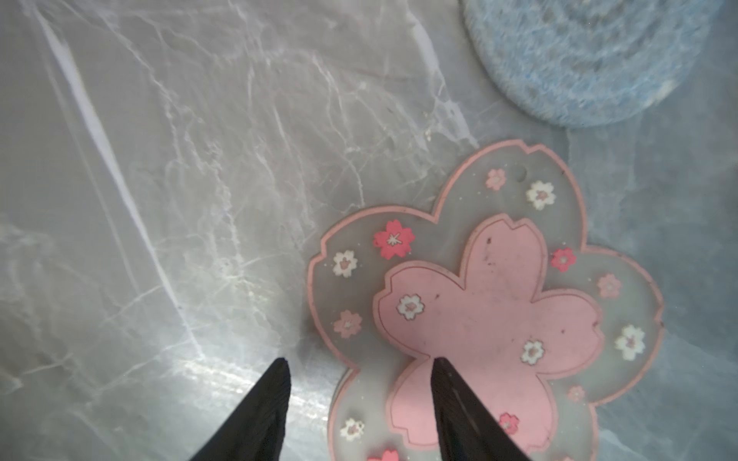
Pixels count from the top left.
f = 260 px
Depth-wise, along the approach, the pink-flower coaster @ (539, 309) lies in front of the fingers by 0.024 m.
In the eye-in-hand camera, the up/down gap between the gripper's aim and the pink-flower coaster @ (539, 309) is 0.006 m up.
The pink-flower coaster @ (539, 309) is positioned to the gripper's right.
